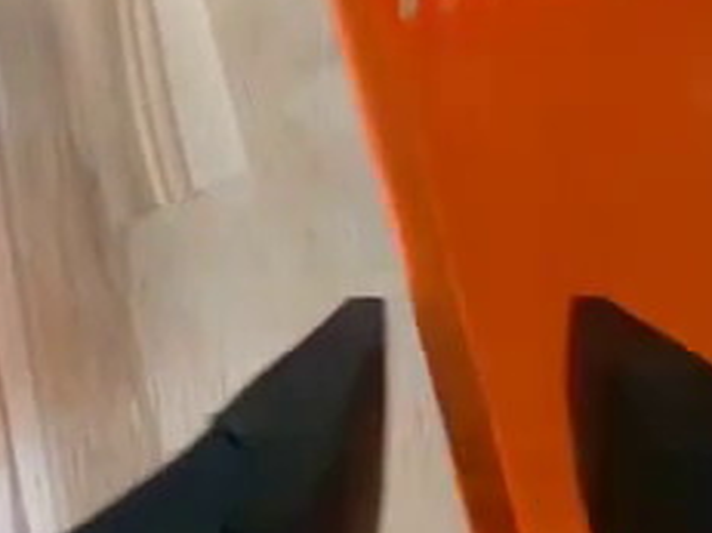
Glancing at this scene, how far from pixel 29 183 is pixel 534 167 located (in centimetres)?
16.1

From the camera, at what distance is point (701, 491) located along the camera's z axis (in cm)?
7.0

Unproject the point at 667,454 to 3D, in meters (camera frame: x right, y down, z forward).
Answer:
(0.023, 0.014, 0.075)

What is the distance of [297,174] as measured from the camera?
25.3cm

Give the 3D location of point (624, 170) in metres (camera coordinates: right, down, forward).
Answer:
(0.051, -0.018, 0.187)

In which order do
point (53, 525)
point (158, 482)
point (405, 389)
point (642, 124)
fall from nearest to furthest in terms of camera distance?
1. point (158, 482)
2. point (642, 124)
3. point (405, 389)
4. point (53, 525)

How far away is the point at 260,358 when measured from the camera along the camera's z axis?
25.0 cm

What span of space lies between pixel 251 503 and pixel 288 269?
18.7 centimetres

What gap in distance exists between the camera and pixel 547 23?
0.190m

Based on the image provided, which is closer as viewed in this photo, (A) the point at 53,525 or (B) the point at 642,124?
(B) the point at 642,124

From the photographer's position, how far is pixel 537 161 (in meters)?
0.186

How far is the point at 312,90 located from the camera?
25.3 cm

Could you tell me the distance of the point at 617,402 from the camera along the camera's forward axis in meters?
0.084

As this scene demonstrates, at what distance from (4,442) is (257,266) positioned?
3.45 inches

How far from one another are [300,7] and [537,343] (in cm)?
12.2

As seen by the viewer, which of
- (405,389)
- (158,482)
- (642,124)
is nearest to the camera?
(158,482)

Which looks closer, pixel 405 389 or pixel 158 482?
pixel 158 482

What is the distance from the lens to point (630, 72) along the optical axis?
0.620 ft

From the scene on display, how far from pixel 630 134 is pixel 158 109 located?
0.136 m

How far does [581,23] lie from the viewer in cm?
19.0

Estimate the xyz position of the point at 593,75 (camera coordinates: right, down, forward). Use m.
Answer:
(0.046, -0.037, 0.189)

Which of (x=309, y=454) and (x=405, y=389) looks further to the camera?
(x=405, y=389)

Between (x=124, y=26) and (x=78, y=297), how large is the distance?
0.252 ft
